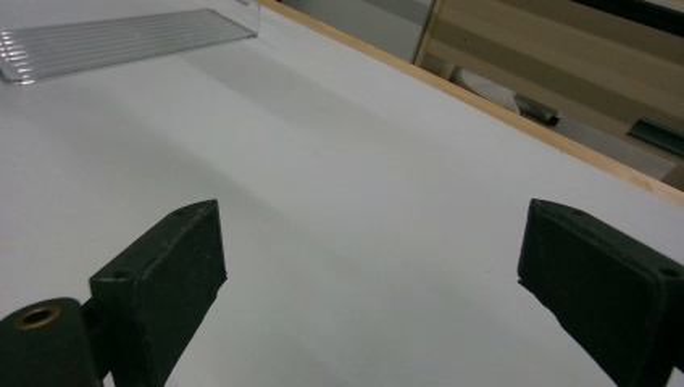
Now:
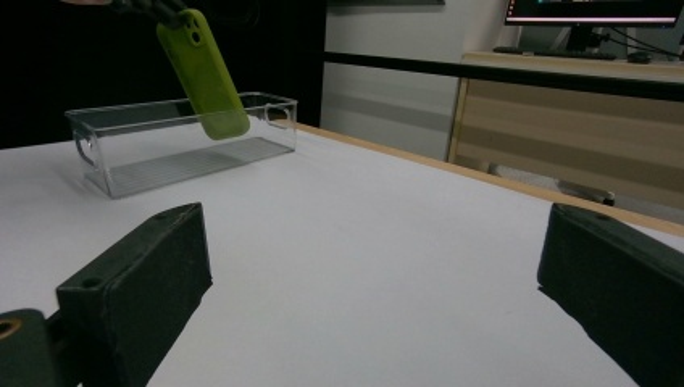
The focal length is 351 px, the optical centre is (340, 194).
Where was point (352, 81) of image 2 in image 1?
out of view
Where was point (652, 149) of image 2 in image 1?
[612, 75]
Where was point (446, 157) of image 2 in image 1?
[414, 55]
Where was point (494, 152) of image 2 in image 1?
[464, 55]
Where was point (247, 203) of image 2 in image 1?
[200, 107]
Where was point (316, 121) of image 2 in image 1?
out of view
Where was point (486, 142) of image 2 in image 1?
[458, 43]
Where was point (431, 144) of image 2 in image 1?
[402, 38]
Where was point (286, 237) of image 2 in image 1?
[251, 160]
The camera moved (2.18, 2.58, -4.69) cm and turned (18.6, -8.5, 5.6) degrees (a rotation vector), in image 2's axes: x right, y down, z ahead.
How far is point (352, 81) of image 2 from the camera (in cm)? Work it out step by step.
In image 1: out of view, so can't triangulate
Depth by eye ≈ 175.6 cm
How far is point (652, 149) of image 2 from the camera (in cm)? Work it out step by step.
In image 1: (612, 75)
Lens distortion: small
Corrected for the turn = (612, 75) rotated by (-18.6, 8.5, -5.6) degrees = (673, 156)
Shift in x = 673 - 652 = 21 px
Pixels from centre = 673 - 340 = 333 px
Depth = (focal length · move right - pixels from centre · move ahead) / shift = (351 · 2.18 - 333 · (-4.69)) / 21 = (765.18 - (-1561.77)) / 21 = 2326.95 / 21 = 110.8 cm
